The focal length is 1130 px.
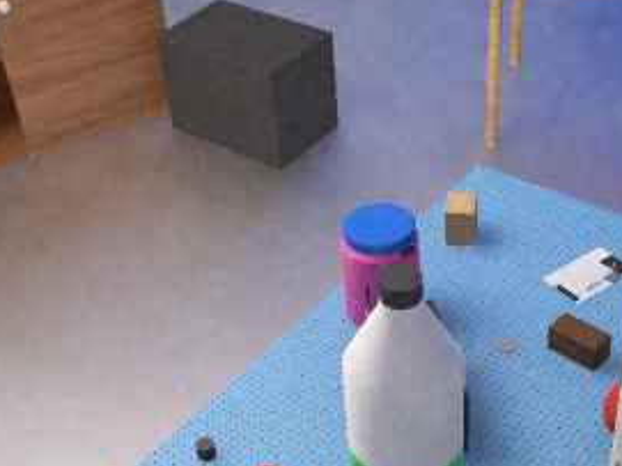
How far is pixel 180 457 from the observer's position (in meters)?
1.064

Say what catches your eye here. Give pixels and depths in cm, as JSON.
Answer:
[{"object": "card", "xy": [588, 274], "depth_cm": 123.2}, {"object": "block", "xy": [579, 340], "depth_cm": 110.6}, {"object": "bottle", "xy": [405, 441], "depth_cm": 80.0}]

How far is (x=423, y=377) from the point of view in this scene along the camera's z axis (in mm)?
776

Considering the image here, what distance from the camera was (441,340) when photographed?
2.579ft

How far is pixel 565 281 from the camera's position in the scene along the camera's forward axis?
1225mm

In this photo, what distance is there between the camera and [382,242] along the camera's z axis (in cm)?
111.5
